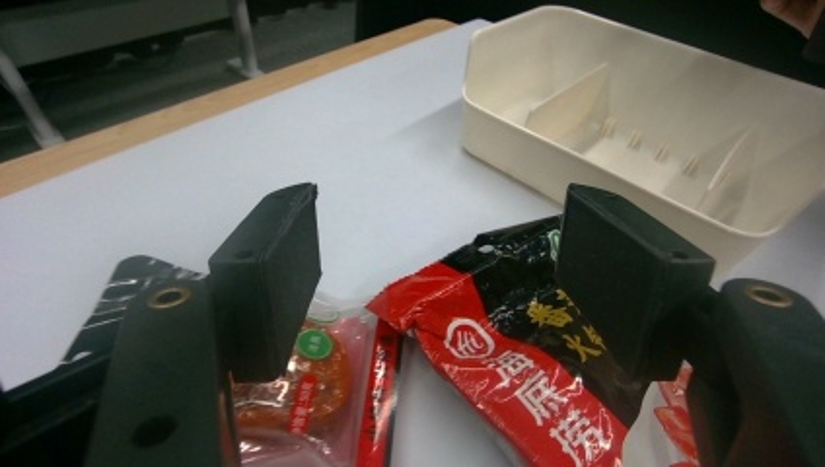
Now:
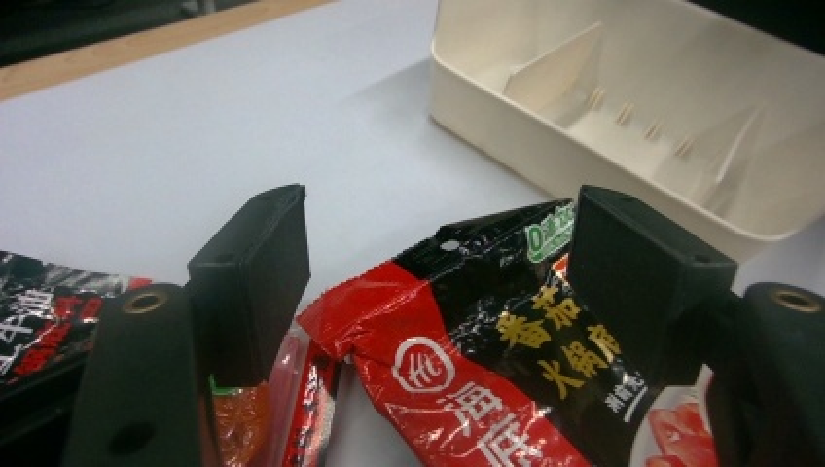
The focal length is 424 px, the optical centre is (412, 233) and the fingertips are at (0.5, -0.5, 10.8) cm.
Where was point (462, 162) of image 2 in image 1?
[492, 185]
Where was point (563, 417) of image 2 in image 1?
[583, 374]
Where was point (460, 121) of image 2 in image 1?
[489, 151]
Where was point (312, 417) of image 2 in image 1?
[383, 379]
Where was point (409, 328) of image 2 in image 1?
[456, 311]
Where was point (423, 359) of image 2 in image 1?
[468, 336]
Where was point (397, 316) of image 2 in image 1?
[447, 301]
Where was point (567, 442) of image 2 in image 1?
[588, 392]
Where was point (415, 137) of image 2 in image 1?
[451, 165]
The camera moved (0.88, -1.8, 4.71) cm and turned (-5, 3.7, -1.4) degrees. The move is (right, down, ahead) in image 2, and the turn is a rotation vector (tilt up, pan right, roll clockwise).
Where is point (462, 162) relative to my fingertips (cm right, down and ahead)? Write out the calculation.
Match in image 1: (492, 185)
Lens distortion: small
Corrected for the turn = (492, 185) rotated by (5, -3.7, 1.4) degrees = (466, 149)
Parallax in y = 149 - 162 = -13 px
Pixels from centre = 149 - 233 = -84 px
Depth = (focal length × move down - pixels from centre × move ahead) / parallax = (424 × (-1.8) - (-84) × 4.71) / (-13) = (-763.2 - (-395.64)) / (-13) = -367.56 / (-13) = 28.3 cm
Right of the camera = (x - centre x) × depth / focal length = (462 - 412) × 28.3 / 424 = 3.3 cm
Down from the camera = (y - centre y) × depth / focal length = (162 - 233) × 28.3 / 424 = -4.7 cm
Offset = (right, down, depth) - fingertips = (3.3, -4.7, 28.3) - (0.5, -0.5, 10.8) = (2.8, -4.2, 17.5) cm
Is that point where the fingertips would close? no
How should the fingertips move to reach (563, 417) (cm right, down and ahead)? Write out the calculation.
Match in image 1: (583, 374)
Lens distortion: small
Corrected for the turn = (583, 374) rotated by (5, -3.7, 1.4) degrees = (545, 335)
Parallax in y = 335 - 417 = -82 px
Pixels from centre = 335 - 233 = 102 px
Depth = (focal length × move down - pixels from centre × move ahead) / parallax = (424 × (-1.8) - 102 × 4.71) / (-82) = (-763.2 - 480.42) / (-82) = -1243.62 / (-82) = 15.2 cm
Right of the camera = (x - centre x) × depth / focal length = (563 - 412) × 15.2 / 424 = 5.4 cm
Down from the camera = (y - centre y) × depth / focal length = (417 - 233) × 15.2 / 424 = 6.6 cm
Offset = (right, down, depth) - fingertips = (5.4, 6.6, 15.2) - (0.5, -0.5, 10.8) = (4.9, 7.1, 4.4) cm
Is that point where the fingertips would close? no
